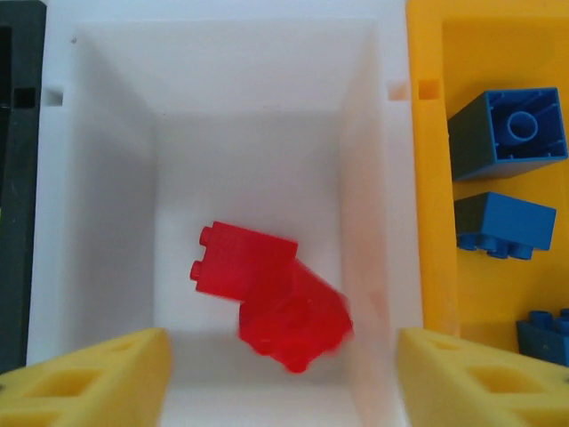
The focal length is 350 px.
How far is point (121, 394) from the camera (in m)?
0.067
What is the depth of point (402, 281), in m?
0.106
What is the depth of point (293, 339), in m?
0.132
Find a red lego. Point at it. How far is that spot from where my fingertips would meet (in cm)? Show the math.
Where the fingertips would meet: pixel (282, 346), depth ≈ 9.3 cm
Red lego: pixel (242, 257), depth ≈ 15.2 cm
Ahead = object depth - fingertip depth = 15.2 - 9.3 = 5.9 cm
Right of the fingertips ≈ -1.7 cm
Down from the fingertips ≈ -1.7 cm
Total distance = √(ahead² + right² + down²) = √(5.9² + (-1.7)² + (-1.7)²) = 6.4 cm
